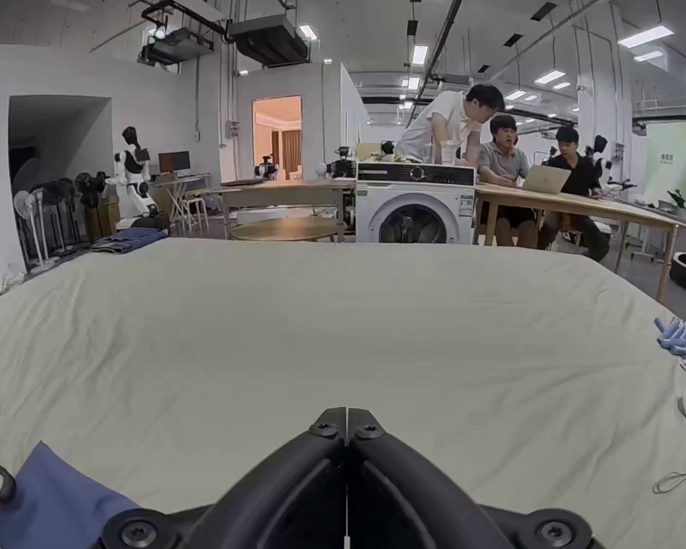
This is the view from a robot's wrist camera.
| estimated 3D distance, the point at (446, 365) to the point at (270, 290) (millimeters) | 395 |
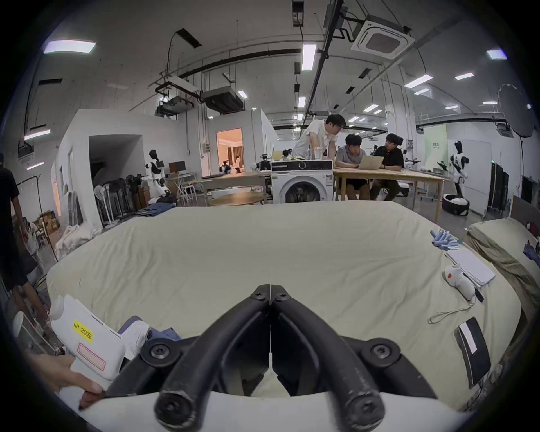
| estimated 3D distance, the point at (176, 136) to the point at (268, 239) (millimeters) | 6450 |
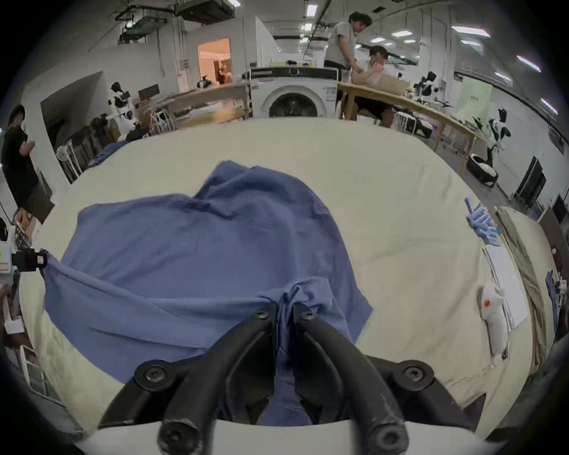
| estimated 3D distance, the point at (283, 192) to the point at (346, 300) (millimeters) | 171 |
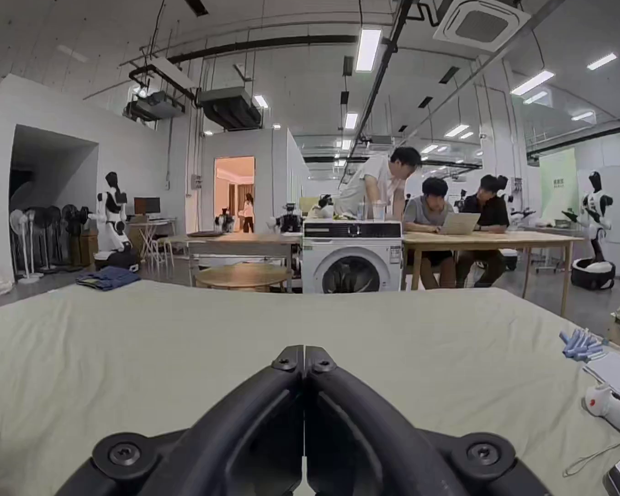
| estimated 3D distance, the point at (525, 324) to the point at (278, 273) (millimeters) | 1625 |
